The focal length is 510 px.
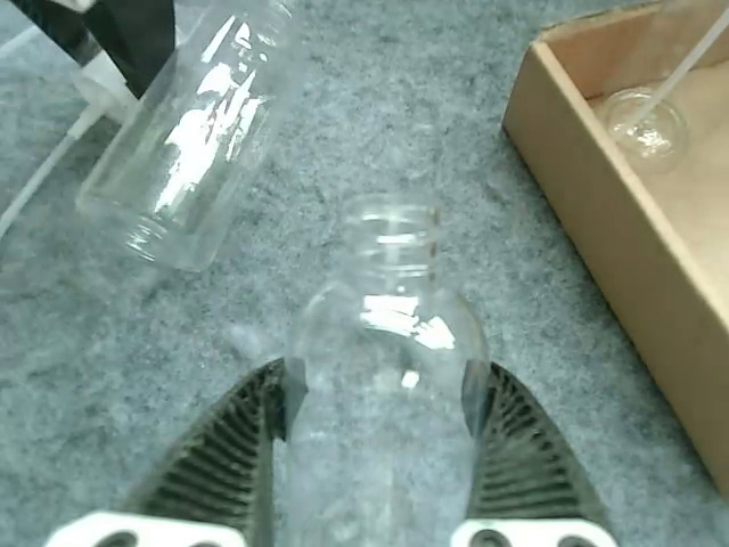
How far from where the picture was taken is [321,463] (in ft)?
0.35

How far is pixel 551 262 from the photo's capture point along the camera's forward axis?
18.5 centimetres

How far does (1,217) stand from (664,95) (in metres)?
0.26

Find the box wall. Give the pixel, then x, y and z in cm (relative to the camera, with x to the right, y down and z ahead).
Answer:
(581,160), at (6.5, -3.6, 16.4)

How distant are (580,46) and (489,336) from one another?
0.353 feet

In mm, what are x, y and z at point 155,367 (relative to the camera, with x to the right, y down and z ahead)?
(-70, 29, 162)

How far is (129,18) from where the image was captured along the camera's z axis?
153 mm

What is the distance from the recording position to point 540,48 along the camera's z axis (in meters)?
0.17

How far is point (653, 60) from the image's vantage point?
205 mm

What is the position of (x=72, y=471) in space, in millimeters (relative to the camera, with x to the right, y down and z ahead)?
(-89, 57, 150)

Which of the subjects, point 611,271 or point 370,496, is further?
point 611,271

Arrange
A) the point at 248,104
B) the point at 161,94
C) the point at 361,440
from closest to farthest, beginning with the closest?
1. the point at 361,440
2. the point at 161,94
3. the point at 248,104

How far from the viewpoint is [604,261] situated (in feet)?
0.56

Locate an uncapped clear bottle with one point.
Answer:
(388,326)

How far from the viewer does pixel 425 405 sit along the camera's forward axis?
0.11 meters

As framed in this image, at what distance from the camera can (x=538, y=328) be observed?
17.5 centimetres

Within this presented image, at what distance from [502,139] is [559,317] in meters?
0.07

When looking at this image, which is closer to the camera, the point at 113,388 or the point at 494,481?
the point at 494,481

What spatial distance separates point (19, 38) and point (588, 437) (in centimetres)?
26.4
